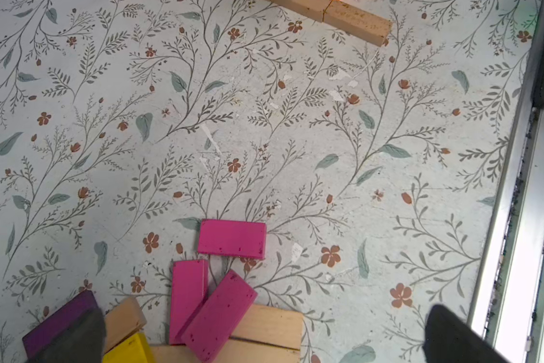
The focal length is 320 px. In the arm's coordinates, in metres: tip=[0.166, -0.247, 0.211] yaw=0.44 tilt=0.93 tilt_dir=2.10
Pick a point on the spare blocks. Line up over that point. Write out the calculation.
Spare blocks: at (233, 239)
Where the gripper would land: (288, 314)
Offset right in the image ≈ -0.047 m
Offset up in the image ≈ 0.056 m
Image right, in the arm's axes = (cos(yaw), sin(yaw)) = (cos(0.44), sin(0.44)) = (0.905, 0.426)
Image up, in the arm's axes = (-sin(yaw), cos(yaw)) = (-0.426, 0.905)
Move = offset right × image right + offset up × image up = -0.047 × (0.905, 0.426) + 0.056 × (-0.426, 0.905) = (-0.066, 0.031) m
New position = tip + move = (0.166, -0.247) + (-0.066, 0.031) = (0.100, -0.216) m
Distance to move = √((-0.066)² + 0.031²) = 0.073 m
Lined up before the move (within 0.02 m)? 0.073 ≥ 0.02, so no
